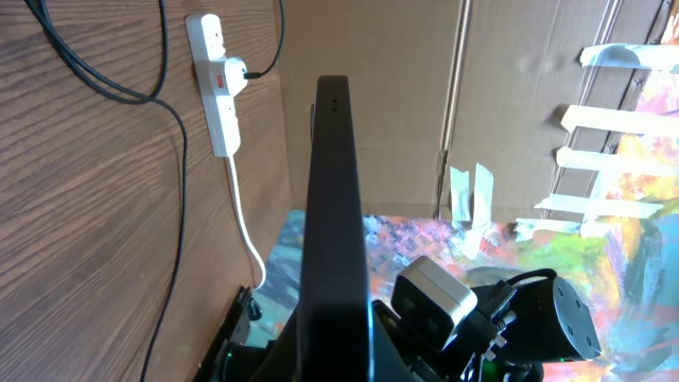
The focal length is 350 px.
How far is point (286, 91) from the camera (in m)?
0.90
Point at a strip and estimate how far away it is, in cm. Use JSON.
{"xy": [607, 207], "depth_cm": 94.9}
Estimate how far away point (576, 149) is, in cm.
88.2
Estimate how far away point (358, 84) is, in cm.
86.8
